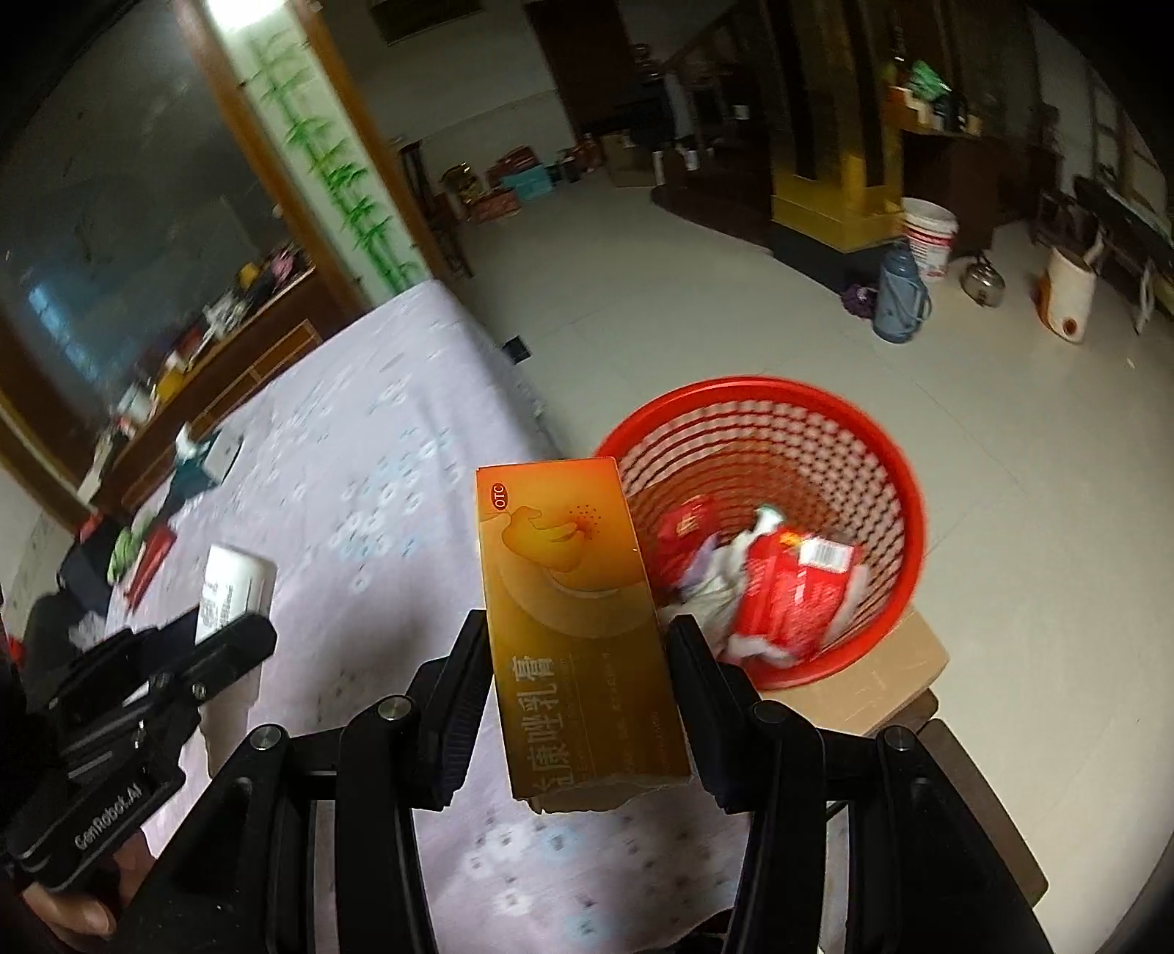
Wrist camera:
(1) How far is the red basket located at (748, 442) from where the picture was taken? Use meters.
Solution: About 0.318 m.
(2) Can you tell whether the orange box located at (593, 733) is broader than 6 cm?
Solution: No.
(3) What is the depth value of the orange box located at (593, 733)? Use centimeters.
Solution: About 9.6 cm.
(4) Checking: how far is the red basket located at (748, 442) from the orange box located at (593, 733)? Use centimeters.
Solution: About 27.3 cm.
